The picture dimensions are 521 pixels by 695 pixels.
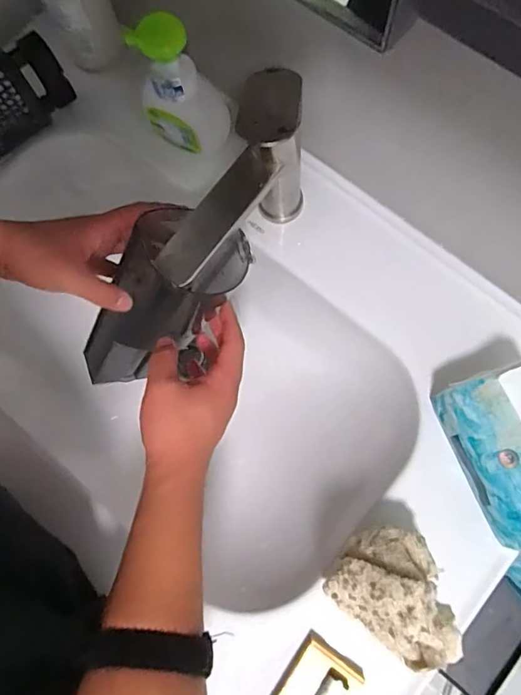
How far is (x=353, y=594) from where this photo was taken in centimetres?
40.9

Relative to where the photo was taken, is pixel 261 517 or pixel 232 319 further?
pixel 261 517

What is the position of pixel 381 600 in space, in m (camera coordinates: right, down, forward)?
(0.096, 0.200, 0.381)

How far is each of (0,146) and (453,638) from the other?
681mm

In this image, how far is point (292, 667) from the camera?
0.426m

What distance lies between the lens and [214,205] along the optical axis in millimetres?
428

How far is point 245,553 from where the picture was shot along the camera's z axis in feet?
1.662

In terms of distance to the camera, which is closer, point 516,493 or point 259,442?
point 516,493

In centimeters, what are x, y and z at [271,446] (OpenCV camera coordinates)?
(1.3, 11.7, 57.4)

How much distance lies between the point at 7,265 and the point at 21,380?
210 mm

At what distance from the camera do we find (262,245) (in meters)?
0.536

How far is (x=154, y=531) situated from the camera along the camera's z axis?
1.116 ft

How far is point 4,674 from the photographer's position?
27.4 centimetres

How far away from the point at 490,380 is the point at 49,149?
1.777ft

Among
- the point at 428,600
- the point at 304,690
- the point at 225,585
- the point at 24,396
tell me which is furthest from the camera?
the point at 24,396

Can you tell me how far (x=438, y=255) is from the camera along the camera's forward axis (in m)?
0.501

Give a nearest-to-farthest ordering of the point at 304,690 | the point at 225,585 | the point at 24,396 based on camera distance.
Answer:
the point at 304,690
the point at 225,585
the point at 24,396

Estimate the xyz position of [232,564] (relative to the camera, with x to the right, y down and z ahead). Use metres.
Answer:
(-0.030, 0.226, 0.503)

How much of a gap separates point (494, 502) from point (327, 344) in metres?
0.247

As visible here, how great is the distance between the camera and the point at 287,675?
426mm

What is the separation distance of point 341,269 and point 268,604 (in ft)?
1.127

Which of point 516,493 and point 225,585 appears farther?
point 225,585

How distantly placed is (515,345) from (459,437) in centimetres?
12.1
